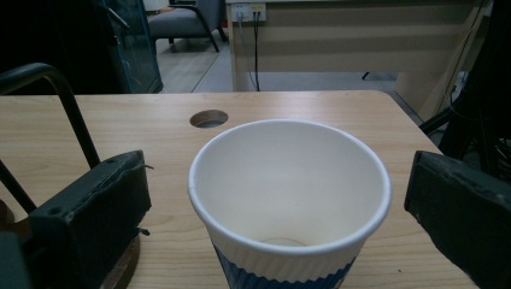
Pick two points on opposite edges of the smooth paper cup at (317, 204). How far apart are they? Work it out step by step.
Real size ≈ 6.7 cm
Endpoints: (192, 204), (389, 204)
Size in the image = 389 − 192 = 197 px
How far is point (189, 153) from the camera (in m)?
0.275
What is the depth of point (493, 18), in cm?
95.7
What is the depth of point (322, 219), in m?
0.148
